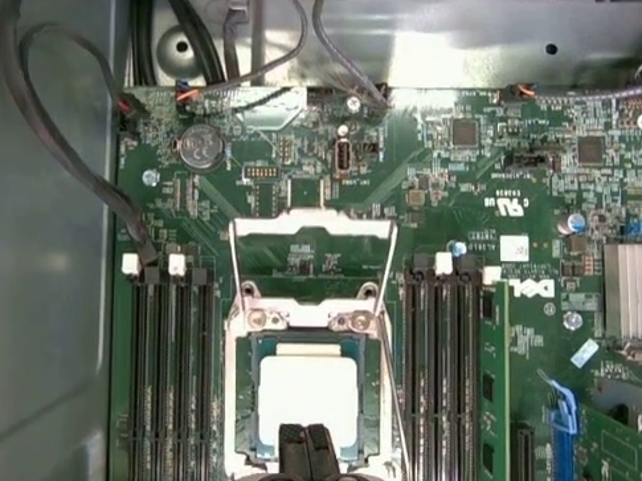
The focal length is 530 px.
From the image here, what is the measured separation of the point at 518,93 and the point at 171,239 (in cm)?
17.0

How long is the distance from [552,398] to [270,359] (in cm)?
12.9

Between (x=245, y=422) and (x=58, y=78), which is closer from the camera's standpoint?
(x=58, y=78)

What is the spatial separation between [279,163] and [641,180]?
168mm

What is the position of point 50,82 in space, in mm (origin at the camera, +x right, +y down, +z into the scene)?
(-96, -56, 177)

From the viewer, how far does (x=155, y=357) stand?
234mm

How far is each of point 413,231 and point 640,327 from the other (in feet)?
0.344

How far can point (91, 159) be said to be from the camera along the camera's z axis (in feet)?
0.712

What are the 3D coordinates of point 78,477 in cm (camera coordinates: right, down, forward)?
(-10.3, 10.0, 21.6)

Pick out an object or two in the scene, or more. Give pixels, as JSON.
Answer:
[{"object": "cpu cover", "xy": [313, 225]}]

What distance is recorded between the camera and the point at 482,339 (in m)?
0.236

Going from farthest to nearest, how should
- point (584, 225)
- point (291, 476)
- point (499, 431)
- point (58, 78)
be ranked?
point (584, 225) → point (499, 431) → point (58, 78) → point (291, 476)

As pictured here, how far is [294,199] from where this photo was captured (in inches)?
9.59

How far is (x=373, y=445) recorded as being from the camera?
0.240 m

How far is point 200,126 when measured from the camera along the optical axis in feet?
0.777

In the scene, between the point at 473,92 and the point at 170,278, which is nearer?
the point at 170,278

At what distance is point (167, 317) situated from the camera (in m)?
0.236

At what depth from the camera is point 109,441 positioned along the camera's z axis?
0.236m
